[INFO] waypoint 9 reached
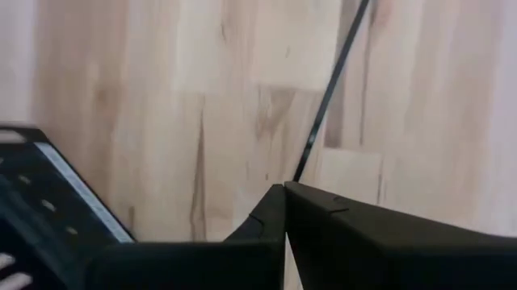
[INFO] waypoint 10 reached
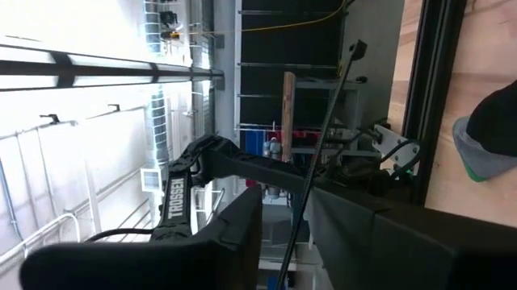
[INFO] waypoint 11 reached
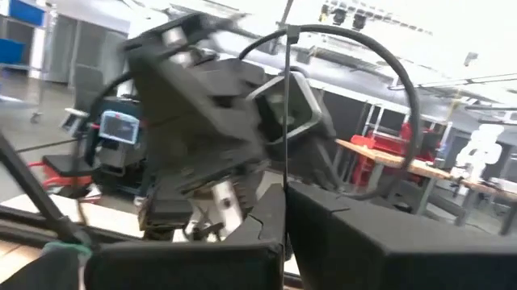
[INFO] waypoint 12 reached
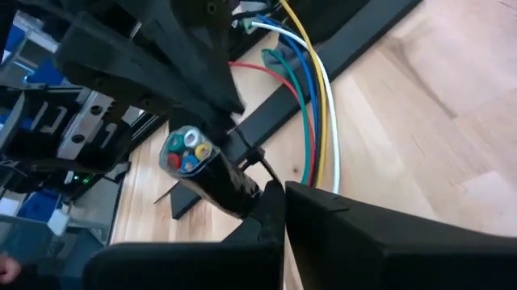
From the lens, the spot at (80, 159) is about 15.8 centimeters away.
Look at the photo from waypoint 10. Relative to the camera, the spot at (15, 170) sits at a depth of 211.0 centimeters.
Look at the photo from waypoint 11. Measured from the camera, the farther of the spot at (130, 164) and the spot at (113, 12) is the spot at (113, 12).
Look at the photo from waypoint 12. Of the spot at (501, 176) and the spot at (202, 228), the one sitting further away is the spot at (202, 228).
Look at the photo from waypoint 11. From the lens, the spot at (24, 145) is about 281.3 centimeters away.
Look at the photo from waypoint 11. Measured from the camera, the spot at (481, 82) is 415.8 centimeters away.
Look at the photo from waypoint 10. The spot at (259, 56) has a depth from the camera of 426.3 centimeters.
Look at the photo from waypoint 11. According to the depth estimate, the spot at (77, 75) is 250.7 centimeters from the camera.
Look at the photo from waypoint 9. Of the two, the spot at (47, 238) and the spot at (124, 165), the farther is the spot at (124, 165).
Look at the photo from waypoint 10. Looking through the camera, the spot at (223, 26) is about 442.6 centimeters away.
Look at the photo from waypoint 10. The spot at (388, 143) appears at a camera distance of 49.7 centimeters.
